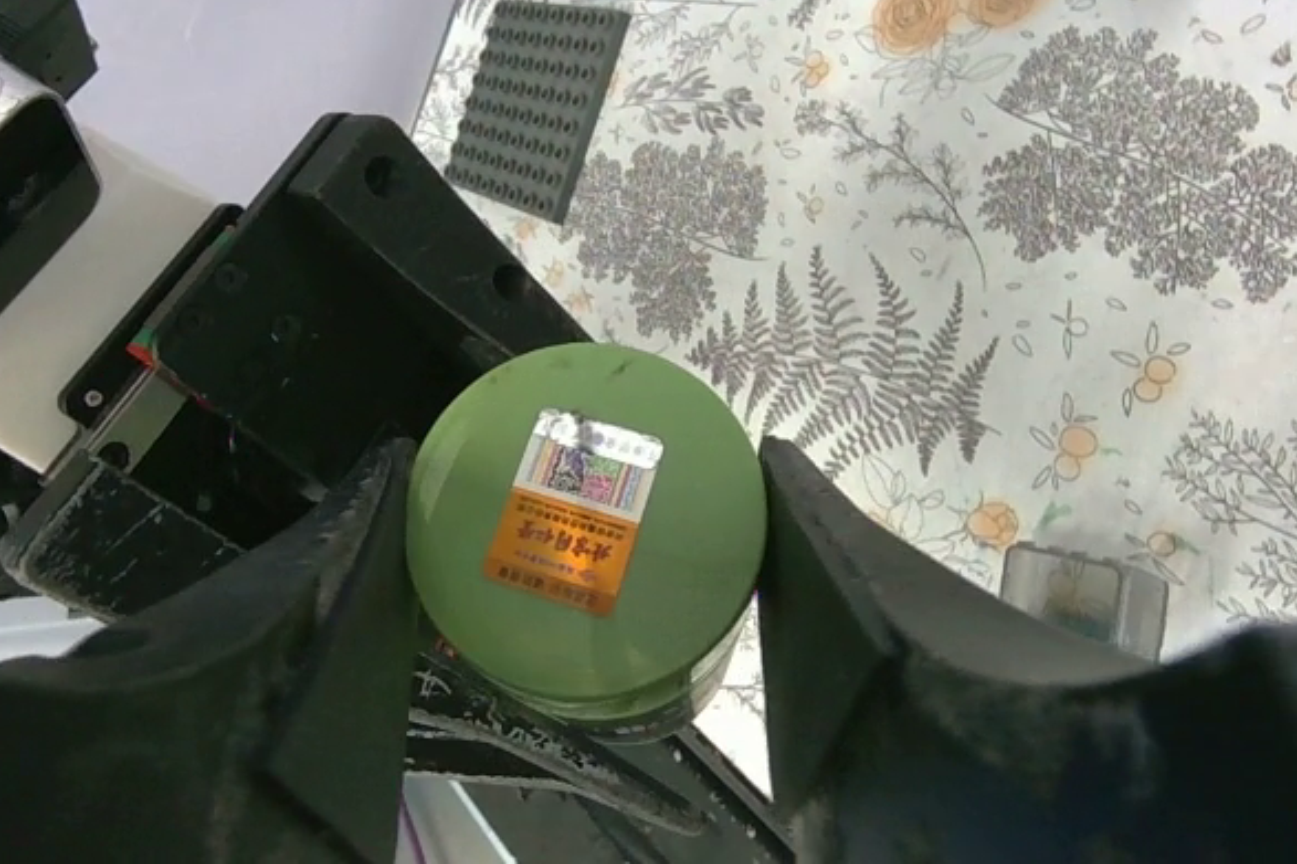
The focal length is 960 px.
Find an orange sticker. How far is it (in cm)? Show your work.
Location: (562, 544)
Edges: (546, 594), (599, 423)
Apparent span = √((599 - 546)² + (594 - 423)²) = 179 px
True span ≈ 2.4 cm
Distance = focal length × true span / apparent span = 960 × 2.4 / 179 = 12.9 cm
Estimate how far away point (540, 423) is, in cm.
13.2
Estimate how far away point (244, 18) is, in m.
0.70
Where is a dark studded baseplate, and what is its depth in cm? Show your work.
Location: (549, 56)
Edges: (503, 201), (563, 7)
Apparent span = √((563 - 503)² + (201 - 7)²) = 203 px
True span ≈ 12.4 cm
Distance = focal length × true span / apparent span = 960 × 12.4 / 203 = 58.6 cm
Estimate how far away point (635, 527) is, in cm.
12.4
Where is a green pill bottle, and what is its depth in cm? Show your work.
Location: (588, 493)
Edges: (522, 698), (648, 353)
Apparent span = √((648 - 522)² + (698 - 353)²) = 367 px
True span ≈ 4.9 cm
Distance = focal length × true span / apparent span = 960 × 4.9 / 367 = 12.8 cm
